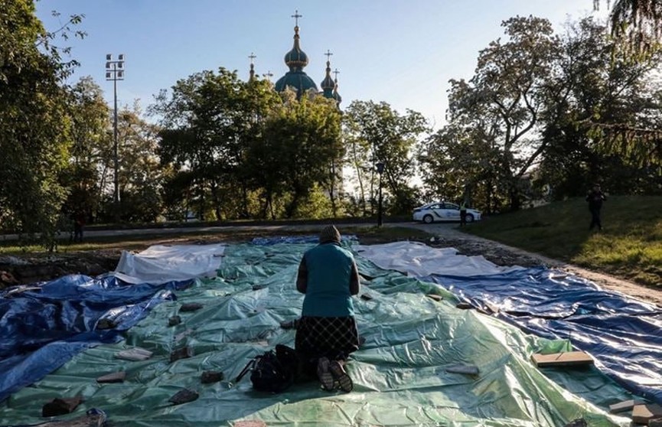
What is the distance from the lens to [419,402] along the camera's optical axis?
4074mm

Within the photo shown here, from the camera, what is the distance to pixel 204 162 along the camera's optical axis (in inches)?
1336

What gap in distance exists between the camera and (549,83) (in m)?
26.8

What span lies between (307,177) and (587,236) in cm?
2061

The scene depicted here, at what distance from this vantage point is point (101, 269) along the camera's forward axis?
11883mm

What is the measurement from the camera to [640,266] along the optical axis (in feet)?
35.7

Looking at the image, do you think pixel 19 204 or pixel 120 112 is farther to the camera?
pixel 120 112

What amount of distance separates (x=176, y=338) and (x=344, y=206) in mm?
33796

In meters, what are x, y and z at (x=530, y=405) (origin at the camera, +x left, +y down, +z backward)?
(-1.52, 1.46, -3.86)

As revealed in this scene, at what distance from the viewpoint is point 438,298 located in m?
7.81

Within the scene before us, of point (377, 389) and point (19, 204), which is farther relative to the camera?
point (19, 204)

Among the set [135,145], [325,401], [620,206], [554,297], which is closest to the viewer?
[325,401]

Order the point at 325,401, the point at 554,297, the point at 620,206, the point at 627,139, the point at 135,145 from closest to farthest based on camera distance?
the point at 325,401, the point at 627,139, the point at 554,297, the point at 620,206, the point at 135,145

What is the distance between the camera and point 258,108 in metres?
34.3

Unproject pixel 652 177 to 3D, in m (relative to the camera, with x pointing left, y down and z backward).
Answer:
(-17.09, -1.89, -26.95)

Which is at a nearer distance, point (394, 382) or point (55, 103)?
point (394, 382)

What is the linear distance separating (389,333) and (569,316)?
110 inches

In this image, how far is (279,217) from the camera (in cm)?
3669

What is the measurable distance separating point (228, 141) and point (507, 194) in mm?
18145

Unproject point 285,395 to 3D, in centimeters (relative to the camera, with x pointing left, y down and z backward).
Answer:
(38, 152, -424)

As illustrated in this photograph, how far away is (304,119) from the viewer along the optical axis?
32.8 m

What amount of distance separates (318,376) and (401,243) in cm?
1042

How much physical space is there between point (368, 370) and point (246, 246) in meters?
11.5
